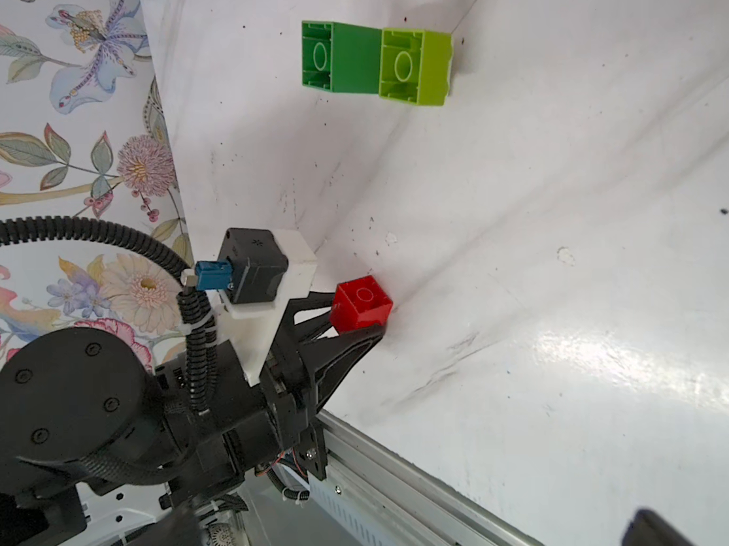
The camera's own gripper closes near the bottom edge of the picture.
fingertips to the lime green brick located at (418, 64) under 0.1 metres? Write 1 for yes and 0 for no.
0
